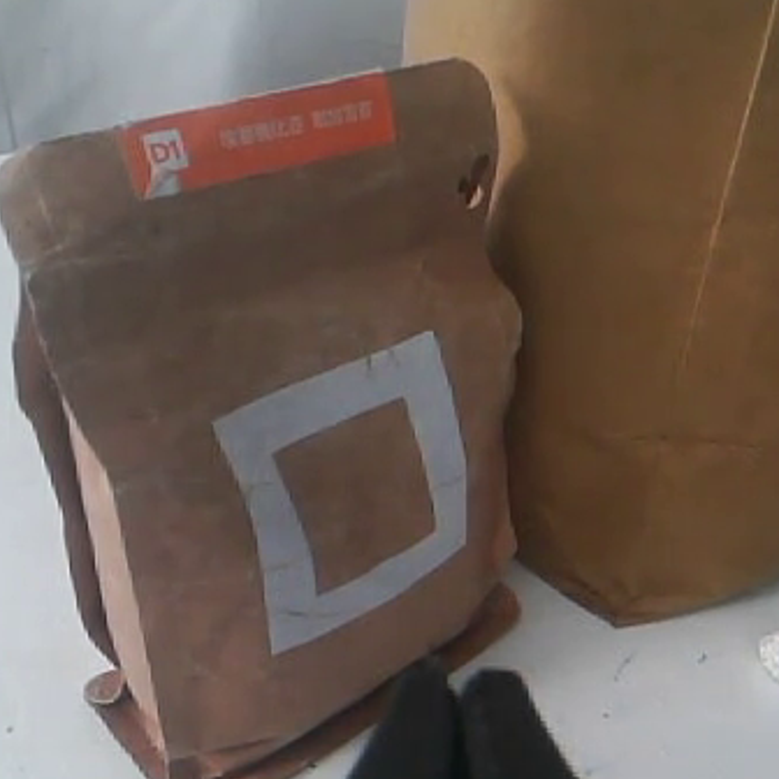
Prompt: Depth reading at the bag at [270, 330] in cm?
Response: 24.8 centimetres.

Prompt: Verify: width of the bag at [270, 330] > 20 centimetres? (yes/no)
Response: No.

